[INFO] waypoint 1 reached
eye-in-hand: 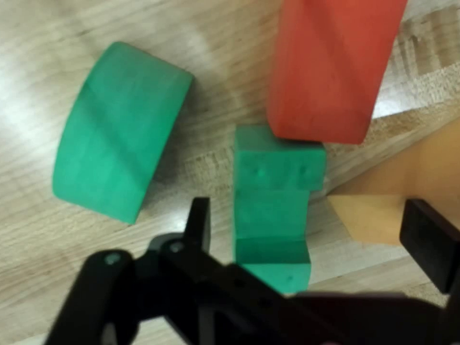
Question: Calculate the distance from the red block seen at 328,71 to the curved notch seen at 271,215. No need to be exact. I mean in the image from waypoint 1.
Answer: 73 millimeters.

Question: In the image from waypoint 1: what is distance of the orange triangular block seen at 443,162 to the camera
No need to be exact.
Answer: 156 millimeters.

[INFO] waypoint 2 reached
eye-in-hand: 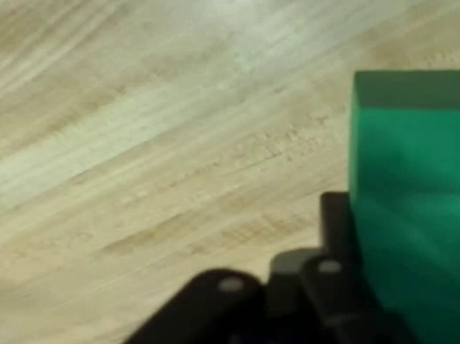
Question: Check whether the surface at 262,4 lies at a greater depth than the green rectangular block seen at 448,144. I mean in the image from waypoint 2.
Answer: Yep.

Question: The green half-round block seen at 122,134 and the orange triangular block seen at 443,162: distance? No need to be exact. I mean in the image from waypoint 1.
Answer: 140 millimeters.

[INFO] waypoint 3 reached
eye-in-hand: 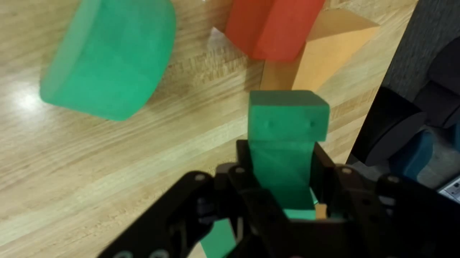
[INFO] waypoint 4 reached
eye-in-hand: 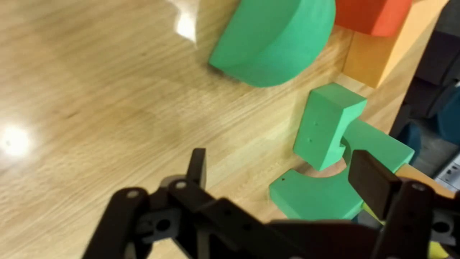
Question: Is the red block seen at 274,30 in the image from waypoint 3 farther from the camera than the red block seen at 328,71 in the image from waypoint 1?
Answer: Yep.

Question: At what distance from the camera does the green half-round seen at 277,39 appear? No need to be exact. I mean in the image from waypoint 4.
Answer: 130 millimeters.

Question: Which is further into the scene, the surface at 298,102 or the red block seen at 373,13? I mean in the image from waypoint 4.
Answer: The surface at 298,102.

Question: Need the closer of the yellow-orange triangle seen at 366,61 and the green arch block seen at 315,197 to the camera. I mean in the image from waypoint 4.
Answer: The yellow-orange triangle.

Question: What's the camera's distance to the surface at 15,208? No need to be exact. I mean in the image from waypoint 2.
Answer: 313 millimeters.

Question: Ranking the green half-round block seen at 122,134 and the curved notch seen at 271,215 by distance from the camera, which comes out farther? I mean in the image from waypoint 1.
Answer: The curved notch.

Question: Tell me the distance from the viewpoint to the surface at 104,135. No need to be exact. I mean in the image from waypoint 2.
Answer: 272 millimeters.

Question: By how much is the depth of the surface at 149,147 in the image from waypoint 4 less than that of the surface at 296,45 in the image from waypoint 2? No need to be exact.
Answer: 66 millimeters.

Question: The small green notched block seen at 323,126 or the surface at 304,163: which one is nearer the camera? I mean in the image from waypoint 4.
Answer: The small green notched block seen at 323,126.

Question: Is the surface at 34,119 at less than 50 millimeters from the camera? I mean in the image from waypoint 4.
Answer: Nope.

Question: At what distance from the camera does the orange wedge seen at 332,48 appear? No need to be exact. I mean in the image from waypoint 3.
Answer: 182 millimeters.

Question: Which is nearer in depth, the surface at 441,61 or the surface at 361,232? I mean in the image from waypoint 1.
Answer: The surface at 441,61.

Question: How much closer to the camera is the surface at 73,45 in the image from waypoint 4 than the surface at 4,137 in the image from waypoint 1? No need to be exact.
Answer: 61 millimeters.

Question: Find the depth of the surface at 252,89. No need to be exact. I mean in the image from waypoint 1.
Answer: 168 millimeters.

